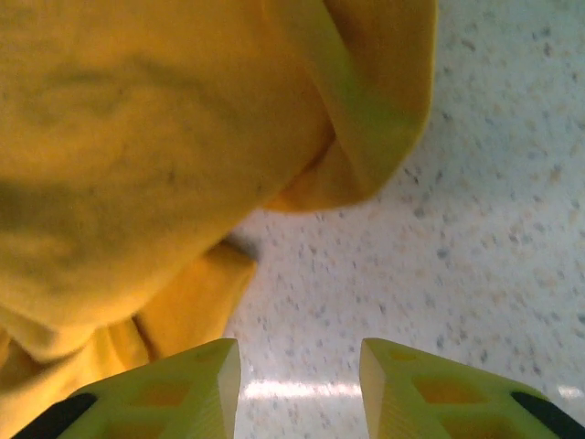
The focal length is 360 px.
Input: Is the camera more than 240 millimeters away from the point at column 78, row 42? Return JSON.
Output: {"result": false}
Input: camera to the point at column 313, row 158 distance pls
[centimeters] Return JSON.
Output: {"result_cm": 12.5}
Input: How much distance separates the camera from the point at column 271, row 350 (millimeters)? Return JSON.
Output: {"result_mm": 160}
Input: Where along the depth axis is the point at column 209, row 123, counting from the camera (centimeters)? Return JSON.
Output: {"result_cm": 13.0}
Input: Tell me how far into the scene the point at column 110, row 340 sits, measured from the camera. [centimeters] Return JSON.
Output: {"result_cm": 16.9}
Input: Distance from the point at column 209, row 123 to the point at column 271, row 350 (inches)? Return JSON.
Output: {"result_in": 3.9}
